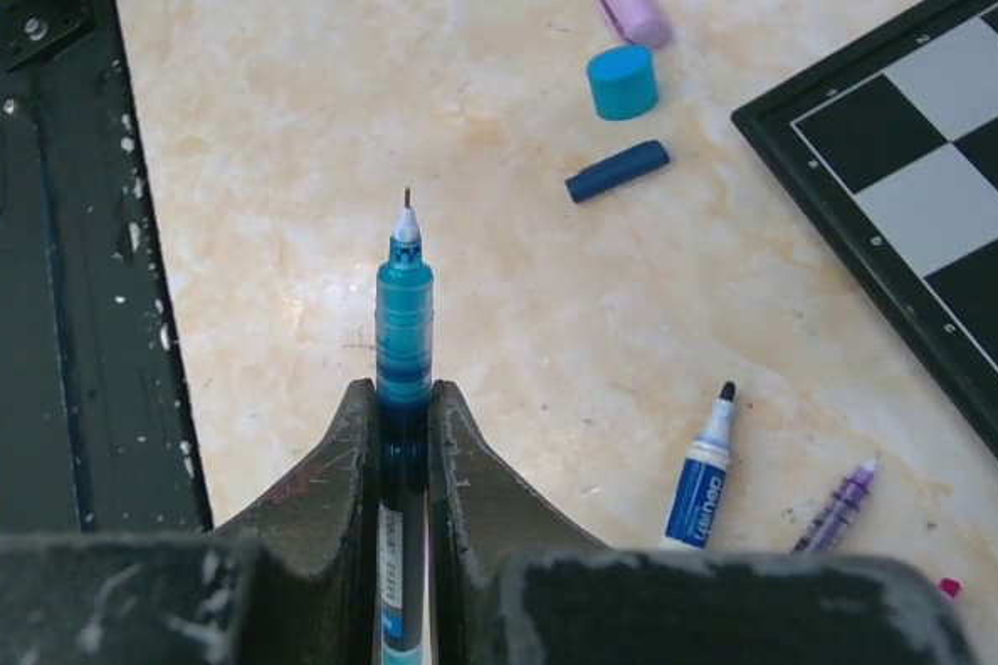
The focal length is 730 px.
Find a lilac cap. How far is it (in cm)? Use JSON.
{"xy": [625, 0], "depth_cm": 30.6}
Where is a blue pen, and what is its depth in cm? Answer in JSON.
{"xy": [402, 277], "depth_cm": 11.5}
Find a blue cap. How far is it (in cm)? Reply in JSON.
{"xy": [620, 69], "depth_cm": 28.6}
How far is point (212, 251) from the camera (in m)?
0.370
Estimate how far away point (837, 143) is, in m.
0.259
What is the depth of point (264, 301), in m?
0.350
